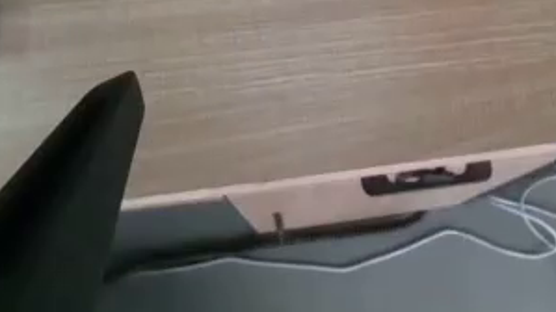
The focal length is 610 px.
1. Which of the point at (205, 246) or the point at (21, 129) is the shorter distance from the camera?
The point at (21, 129)
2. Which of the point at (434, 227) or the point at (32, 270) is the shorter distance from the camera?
The point at (32, 270)
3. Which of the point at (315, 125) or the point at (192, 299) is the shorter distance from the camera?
The point at (315, 125)
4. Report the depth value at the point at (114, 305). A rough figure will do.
43 in
